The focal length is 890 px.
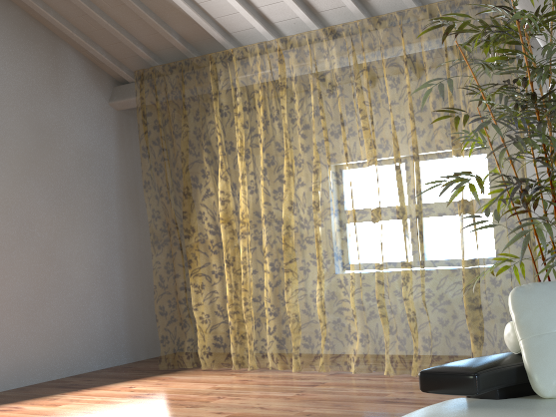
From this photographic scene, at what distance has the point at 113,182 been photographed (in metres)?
8.20

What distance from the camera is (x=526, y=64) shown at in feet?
14.3

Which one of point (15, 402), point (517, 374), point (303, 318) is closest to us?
point (517, 374)

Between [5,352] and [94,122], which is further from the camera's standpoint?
[94,122]

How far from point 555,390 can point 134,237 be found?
573 centimetres

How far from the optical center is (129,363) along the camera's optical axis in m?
8.17

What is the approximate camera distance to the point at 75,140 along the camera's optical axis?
7.88m

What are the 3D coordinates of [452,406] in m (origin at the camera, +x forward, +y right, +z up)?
(3.19, 0.63, -0.71)

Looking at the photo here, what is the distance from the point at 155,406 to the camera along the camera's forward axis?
5.89 meters

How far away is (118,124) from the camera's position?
27.2 ft

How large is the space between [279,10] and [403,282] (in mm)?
14037

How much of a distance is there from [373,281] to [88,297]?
25.6 ft

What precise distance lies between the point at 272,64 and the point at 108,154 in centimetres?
796

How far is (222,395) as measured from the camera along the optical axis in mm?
6076

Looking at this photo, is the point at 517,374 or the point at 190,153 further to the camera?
the point at 190,153

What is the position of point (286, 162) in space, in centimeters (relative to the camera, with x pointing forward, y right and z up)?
(2397, 25, 126)

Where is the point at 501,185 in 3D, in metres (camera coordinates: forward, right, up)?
(4.33, 1.11, 0.12)

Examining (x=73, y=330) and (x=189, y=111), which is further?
(x=189, y=111)

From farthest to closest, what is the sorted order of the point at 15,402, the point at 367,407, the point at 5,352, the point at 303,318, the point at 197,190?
the point at 197,190 → the point at 303,318 → the point at 5,352 → the point at 15,402 → the point at 367,407

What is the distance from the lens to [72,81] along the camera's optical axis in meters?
7.90

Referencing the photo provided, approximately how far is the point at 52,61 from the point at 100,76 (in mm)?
531

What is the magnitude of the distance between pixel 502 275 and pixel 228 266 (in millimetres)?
13350

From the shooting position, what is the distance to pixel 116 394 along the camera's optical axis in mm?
6511
